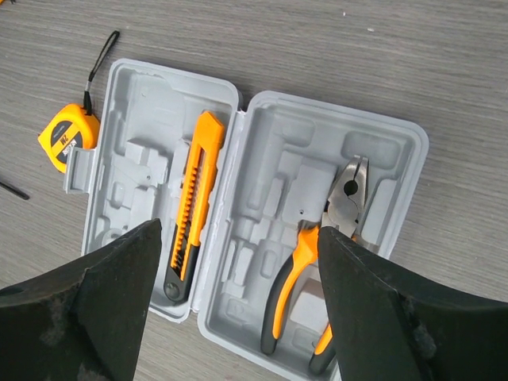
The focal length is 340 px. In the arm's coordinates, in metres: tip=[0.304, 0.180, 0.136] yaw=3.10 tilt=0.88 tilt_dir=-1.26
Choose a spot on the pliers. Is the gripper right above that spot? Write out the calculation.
Pliers: pixel (347, 200)
Spot straight below the gripper: (295, 205)
Gap right in the picture ≈ 0.036 m
Gap up in the picture ≈ 0.005 m
Picture right, in the arm's axes = (cos(yaw), sin(yaw)) = (cos(3.10), sin(3.10)) = (-0.999, 0.042)
Picture up, in the arm's axes = (-sin(yaw), cos(yaw)) = (-0.042, -0.999)
Move = gap right × picture right + gap up × picture up = 0.036 × (-0.999, 0.042) + 0.005 × (-0.042, -0.999) = (-0.036, -0.003) m
Goal = tip + move = (0.304, 0.180) + (-0.036, -0.003) = (0.268, 0.177) m
Length of the move = √((-0.036)² + (-0.003)²) = 0.036 m
Lined up (within 0.02 m)? 0.036 ≥ 0.02, so no
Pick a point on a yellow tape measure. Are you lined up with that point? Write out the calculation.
Yellow tape measure: pixel (73, 127)
Spot straight below the gripper: (295, 205)
Gap right in the picture ≈ -0.208 m
Gap up in the picture ≈ 0.062 m
Picture right, in the arm's axes = (cos(yaw), sin(yaw)) = (cos(3.10), sin(3.10)) = (-0.999, 0.042)
Picture up, in the arm's axes = (-sin(yaw), cos(yaw)) = (-0.042, -0.999)
Move = gap right × picture right + gap up × picture up = -0.208 × (-0.999, 0.042) + 0.062 × (-0.042, -0.999) = (0.205, -0.071) m
Goal = tip + move = (0.304, 0.180) + (0.205, -0.071) = (0.509, 0.109) m
Length of the move = √(0.205² + (-0.071)²) = 0.217 m
Lined up (within 0.02 m)? 0.217 ≥ 0.02, so no
